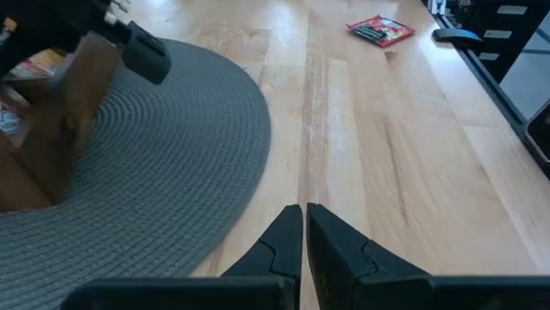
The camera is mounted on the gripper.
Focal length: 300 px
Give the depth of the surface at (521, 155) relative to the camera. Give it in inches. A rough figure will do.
Approx. 10 inches
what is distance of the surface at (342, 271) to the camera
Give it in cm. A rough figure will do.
Approx. 7 centimeters
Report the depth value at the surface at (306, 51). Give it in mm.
Approx. 365 millimeters
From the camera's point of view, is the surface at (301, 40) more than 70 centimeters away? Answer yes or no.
No
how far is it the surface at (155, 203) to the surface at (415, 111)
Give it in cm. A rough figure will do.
Approx. 24 centimeters
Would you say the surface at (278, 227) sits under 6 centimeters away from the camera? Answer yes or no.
No
